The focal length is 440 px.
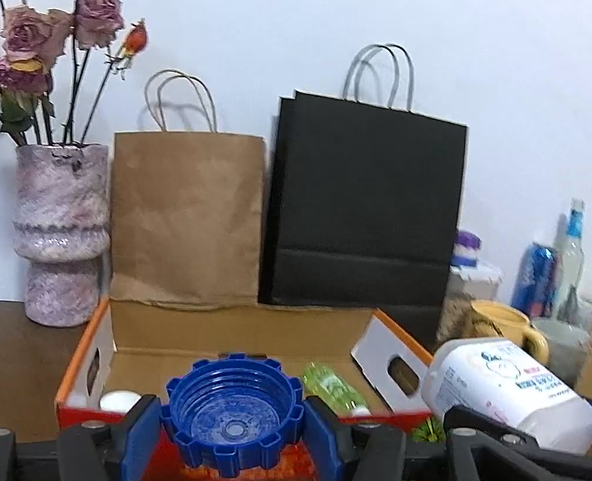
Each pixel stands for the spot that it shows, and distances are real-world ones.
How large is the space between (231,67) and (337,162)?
0.702 feet

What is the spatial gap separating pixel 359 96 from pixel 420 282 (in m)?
0.291

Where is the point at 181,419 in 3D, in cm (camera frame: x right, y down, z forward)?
(-3.8, 6.0, 13.6)

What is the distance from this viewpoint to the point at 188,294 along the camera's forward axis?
57.1 centimetres

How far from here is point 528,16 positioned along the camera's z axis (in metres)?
0.668

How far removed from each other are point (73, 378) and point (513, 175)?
0.753 m

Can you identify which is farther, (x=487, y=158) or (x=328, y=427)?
(x=487, y=158)

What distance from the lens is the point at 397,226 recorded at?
1.883 feet

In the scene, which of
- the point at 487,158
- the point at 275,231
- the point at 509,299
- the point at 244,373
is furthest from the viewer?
the point at 509,299

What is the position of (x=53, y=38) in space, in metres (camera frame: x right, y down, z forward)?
(-0.240, -0.221, 0.370)

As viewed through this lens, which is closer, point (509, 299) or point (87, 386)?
point (87, 386)

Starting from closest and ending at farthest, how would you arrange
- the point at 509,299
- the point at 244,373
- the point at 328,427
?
1. the point at 328,427
2. the point at 244,373
3. the point at 509,299

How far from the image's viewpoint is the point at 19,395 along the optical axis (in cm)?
34.5

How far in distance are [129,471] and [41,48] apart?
0.435 metres

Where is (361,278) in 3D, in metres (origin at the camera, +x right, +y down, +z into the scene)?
(0.088, 0.049, 0.577)

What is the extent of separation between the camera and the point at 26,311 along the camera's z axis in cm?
51.2

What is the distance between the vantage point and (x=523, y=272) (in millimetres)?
763

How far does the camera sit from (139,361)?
45.8 cm

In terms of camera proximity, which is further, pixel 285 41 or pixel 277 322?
pixel 285 41

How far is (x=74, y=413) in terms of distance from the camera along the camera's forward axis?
244 millimetres

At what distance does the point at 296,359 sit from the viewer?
0.523m

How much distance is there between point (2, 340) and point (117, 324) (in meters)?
0.162

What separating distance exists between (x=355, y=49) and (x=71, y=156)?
1.427 ft
